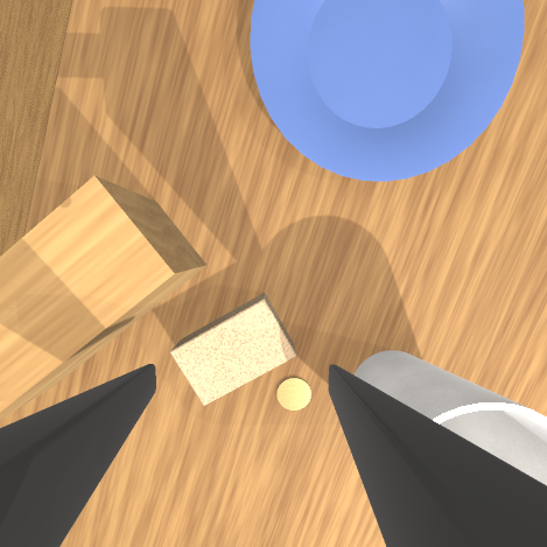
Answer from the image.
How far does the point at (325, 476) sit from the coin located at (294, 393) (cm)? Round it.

Approx. 7 cm

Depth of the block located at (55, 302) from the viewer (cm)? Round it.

Approx. 13 cm

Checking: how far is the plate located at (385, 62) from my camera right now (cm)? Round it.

Approx. 19 cm

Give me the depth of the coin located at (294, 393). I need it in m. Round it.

Approx. 0.21 m

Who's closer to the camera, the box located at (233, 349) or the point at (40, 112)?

The box located at (233, 349)

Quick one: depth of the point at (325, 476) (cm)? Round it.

Approx. 21 cm

